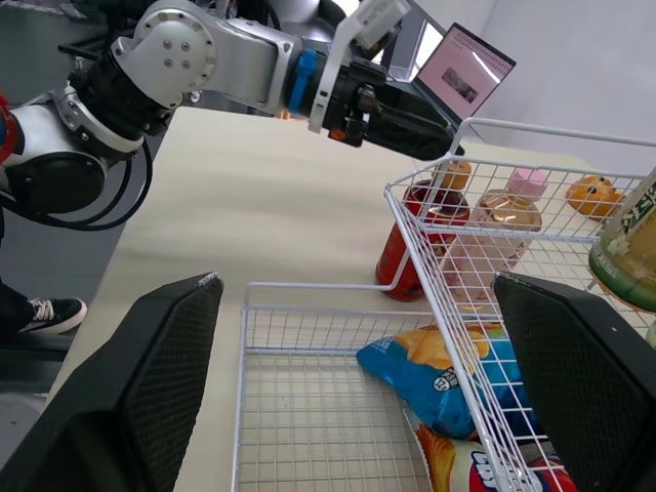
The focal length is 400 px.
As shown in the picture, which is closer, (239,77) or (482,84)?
(239,77)

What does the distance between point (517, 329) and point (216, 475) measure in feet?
0.815

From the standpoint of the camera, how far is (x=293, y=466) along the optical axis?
27.4cm

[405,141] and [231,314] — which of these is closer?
[405,141]

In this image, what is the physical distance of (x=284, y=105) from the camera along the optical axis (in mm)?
305

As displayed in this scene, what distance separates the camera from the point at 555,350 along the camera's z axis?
7.6 centimetres

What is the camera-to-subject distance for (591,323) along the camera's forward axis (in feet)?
0.224

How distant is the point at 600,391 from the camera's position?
6.4 centimetres

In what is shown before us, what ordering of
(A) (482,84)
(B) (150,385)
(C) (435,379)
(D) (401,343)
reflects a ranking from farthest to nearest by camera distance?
1. (A) (482,84)
2. (D) (401,343)
3. (C) (435,379)
4. (B) (150,385)

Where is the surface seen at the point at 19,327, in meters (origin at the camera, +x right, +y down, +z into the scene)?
(-0.791, 0.205, 1.015)

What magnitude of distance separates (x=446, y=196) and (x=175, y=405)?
0.987ft

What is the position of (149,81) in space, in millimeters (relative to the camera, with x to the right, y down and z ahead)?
(-125, -115, 276)

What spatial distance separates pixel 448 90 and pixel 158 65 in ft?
3.356

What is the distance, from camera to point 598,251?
0.251 meters

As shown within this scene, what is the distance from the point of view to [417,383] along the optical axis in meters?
0.265

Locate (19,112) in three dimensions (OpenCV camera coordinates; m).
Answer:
(-0.218, -0.095, 0.280)

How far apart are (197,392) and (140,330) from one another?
23 millimetres

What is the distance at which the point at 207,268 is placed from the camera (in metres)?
0.400

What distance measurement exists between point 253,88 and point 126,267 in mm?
213

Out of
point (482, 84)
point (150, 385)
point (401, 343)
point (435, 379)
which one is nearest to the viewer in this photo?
point (150, 385)

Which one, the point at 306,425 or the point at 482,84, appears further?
the point at 482,84

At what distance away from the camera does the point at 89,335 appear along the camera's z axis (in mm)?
321

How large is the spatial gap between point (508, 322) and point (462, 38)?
1.241 metres
